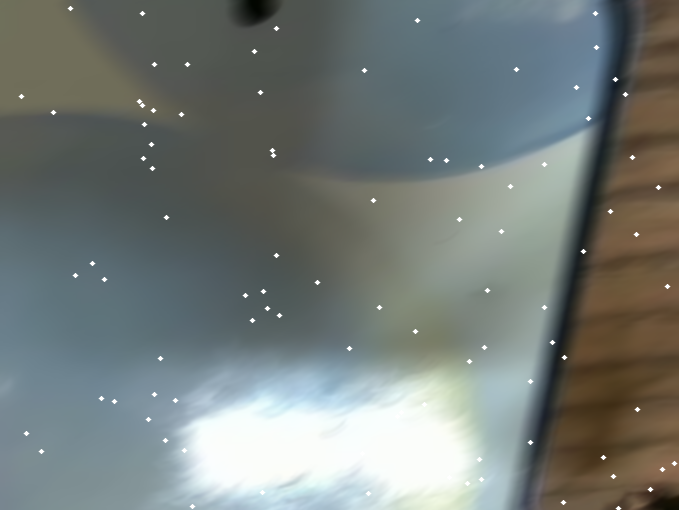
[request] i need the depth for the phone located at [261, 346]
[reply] 8.7 centimetres
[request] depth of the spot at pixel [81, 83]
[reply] 7.3 centimetres
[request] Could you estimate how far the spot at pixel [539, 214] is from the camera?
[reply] 8.4 centimetres
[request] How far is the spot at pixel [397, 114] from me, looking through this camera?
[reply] 7.8 centimetres
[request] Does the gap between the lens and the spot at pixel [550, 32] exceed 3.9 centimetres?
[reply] yes
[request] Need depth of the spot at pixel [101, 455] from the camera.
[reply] 9.0 centimetres
